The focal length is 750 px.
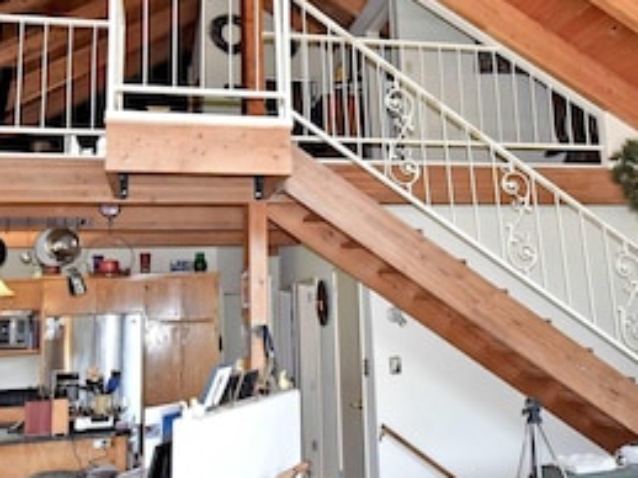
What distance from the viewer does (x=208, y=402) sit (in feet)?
11.2

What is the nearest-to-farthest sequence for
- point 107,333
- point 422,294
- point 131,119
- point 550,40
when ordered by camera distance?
point 131,119 → point 422,294 → point 550,40 → point 107,333

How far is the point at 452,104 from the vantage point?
643 cm

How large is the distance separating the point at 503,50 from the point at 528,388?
2.58m

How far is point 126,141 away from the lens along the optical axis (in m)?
3.96

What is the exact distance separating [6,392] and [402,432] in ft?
14.3

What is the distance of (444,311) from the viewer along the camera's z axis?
4852 millimetres

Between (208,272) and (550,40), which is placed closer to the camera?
(550,40)

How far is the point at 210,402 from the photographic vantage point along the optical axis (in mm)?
3406

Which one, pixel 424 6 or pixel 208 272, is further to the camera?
pixel 208 272

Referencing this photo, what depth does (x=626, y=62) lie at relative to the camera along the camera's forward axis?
219 inches

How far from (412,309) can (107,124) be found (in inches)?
88.8

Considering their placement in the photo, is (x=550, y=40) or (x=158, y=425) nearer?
(x=158, y=425)

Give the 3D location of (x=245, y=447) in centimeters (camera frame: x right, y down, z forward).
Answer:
(-33, 92, 337)

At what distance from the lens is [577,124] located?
21.2 feet

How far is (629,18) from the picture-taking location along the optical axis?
4.72 m

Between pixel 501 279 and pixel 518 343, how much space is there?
4.98 ft

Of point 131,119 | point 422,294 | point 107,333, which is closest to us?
point 131,119

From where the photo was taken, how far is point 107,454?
17.5 ft

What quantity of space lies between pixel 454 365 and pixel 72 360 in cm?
391

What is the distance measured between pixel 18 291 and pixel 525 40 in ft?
17.6

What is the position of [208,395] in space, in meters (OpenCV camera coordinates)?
(-0.51, 0.71, 3.46)

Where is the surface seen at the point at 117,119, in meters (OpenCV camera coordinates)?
(-1.07, -0.64, 3.94)
